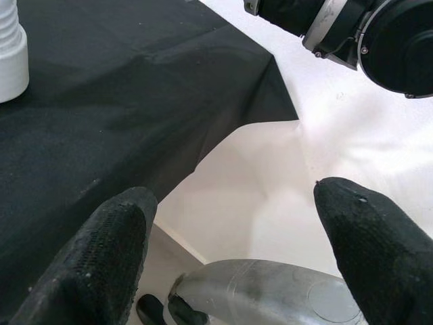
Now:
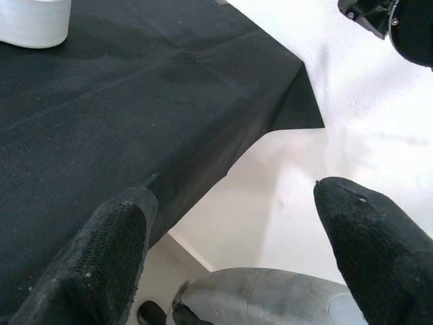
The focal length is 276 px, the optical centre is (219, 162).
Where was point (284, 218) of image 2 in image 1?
[269, 211]
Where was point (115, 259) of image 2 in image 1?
on the gripper
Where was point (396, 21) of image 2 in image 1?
moved
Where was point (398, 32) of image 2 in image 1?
moved
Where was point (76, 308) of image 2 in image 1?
on the gripper
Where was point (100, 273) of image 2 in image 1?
on the gripper
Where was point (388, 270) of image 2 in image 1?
on the gripper
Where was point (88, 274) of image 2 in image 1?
on the gripper
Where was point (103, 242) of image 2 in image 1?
on the gripper
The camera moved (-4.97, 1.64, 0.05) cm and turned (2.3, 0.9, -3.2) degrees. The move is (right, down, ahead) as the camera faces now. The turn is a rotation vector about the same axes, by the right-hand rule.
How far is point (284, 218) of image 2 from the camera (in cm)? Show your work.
In image 1: (269, 211)
Lens distortion: small
Corrected for the turn = (269, 211) rotated by (-2.3, -0.9, 3.2) degrees = (262, 225)
Disparity in x = 262 - 284 = -22 px
Pixels from centre = 262 - 219 = 43 px
Depth = (focal length * move right - pixels from centre * move ahead) / disparity = (276 * (-4.97) - 43 * 0.05) / (-22) = (-1371.72 - 2.15) / (-22) = -1373.87 / (-22) = 62.4 cm
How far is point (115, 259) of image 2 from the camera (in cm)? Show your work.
In image 1: it moves with the camera, so can't triangulate
Estimated depth ~ 6.8 cm
